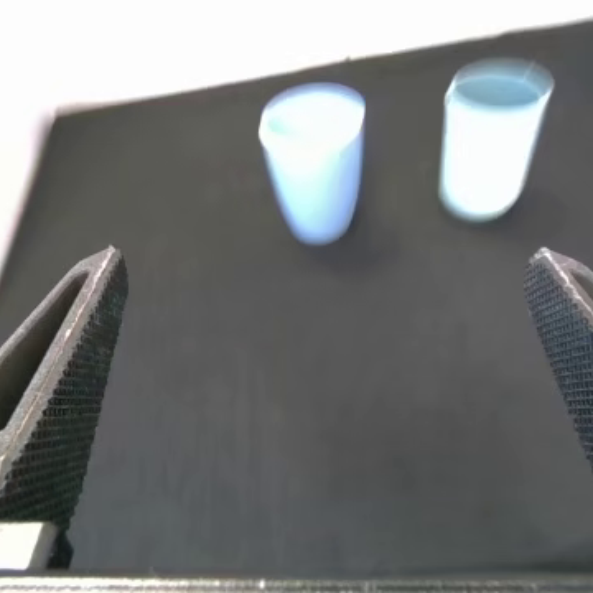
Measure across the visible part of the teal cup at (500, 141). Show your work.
Physical span ≈ 7.1 cm
Opposite edges: (443, 124), (533, 151)
Span in pixels = √((533 − 443)² + (151 − 124)²) = 94 px
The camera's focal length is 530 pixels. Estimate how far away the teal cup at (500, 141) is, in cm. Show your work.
Distance from the camera = focal length × physical span ÷ span in pixels = 530 × 7.1 ÷ 94 = 40.0 cm
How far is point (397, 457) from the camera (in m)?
0.32
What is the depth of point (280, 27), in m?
0.65
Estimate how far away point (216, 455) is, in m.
0.34
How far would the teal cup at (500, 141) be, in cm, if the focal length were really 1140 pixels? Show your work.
Distance from the camera = focal length × physical span ÷ span in pixels = 1140 × 7.1 ÷ 94 = 86.1 cm
